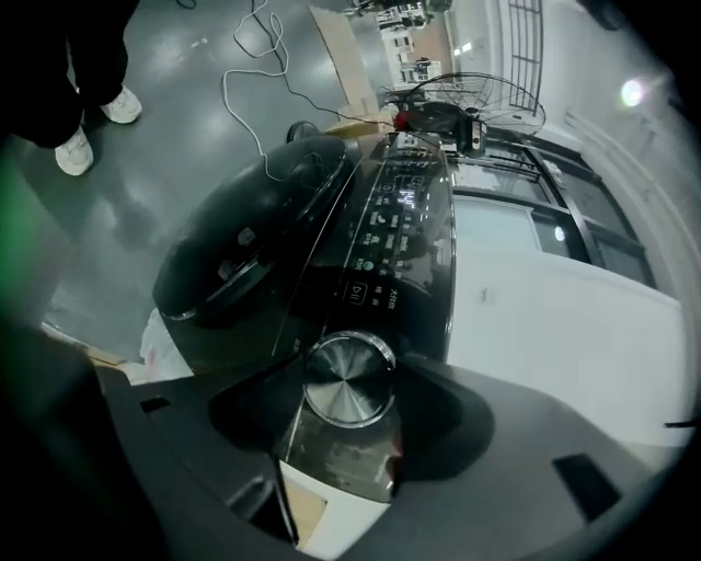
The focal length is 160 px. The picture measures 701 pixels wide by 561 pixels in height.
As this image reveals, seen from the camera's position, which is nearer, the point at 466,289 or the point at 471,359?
the point at 471,359

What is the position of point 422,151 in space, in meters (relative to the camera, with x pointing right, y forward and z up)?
(0.124, 0.236, 0.222)

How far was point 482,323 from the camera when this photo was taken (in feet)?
2.28

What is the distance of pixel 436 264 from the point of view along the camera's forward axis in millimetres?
134

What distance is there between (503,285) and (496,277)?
0.190 feet

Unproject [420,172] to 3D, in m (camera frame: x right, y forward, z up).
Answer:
(0.097, 0.202, 0.150)

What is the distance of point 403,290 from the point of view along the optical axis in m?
0.13

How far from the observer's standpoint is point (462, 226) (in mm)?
1337

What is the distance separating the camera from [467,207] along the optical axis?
1.43m

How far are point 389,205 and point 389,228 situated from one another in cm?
3.7

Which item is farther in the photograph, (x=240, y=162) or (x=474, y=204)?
(x=474, y=204)

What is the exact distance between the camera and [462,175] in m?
1.63

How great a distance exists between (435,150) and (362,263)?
268 millimetres

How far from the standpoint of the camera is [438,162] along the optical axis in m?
0.21

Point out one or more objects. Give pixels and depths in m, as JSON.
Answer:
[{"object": "silver dial", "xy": [348, 377], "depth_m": 0.093}]

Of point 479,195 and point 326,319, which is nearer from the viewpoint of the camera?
point 326,319

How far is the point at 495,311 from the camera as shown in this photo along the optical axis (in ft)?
2.28

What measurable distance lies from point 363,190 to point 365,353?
0.649ft
